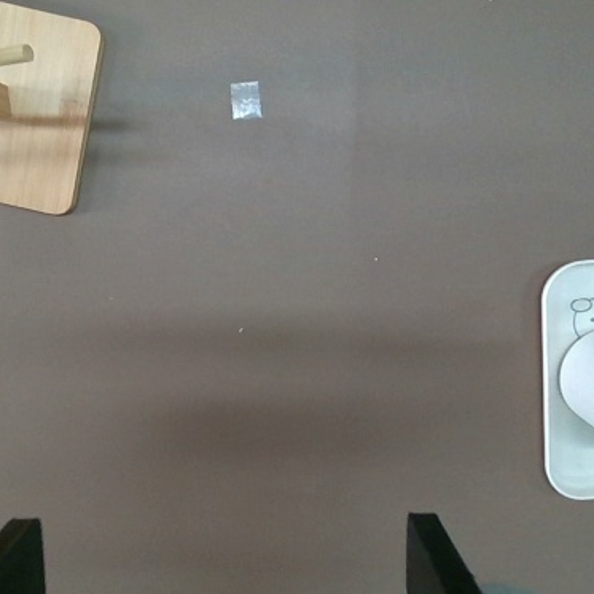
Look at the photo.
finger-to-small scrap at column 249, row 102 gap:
41.5 centimeters
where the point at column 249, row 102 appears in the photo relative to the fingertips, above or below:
above
